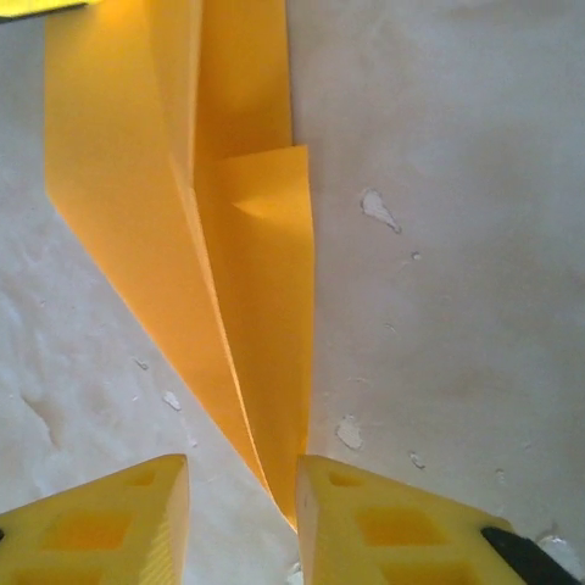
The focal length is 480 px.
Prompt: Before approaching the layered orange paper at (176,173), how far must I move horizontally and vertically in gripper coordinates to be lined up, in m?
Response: left: 0.019 meters, up: 0.044 meters

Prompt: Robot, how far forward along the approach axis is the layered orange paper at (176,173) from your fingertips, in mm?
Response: 76 millimeters

